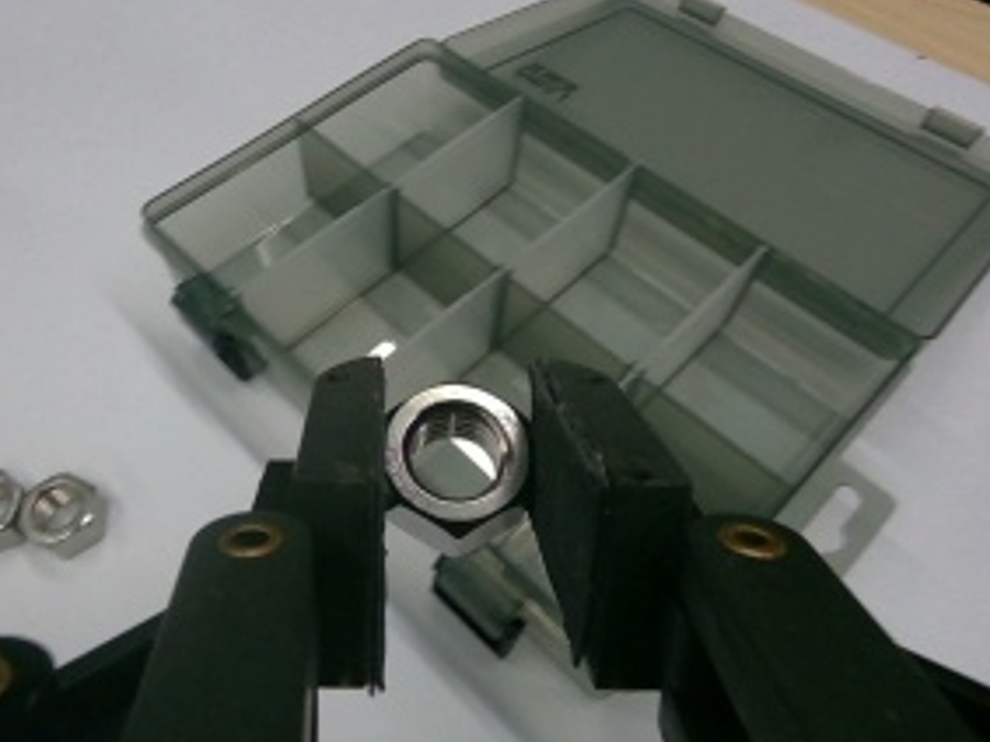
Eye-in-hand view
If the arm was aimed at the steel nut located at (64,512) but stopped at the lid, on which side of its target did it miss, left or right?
Right
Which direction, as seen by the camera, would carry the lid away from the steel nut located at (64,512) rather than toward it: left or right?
Right
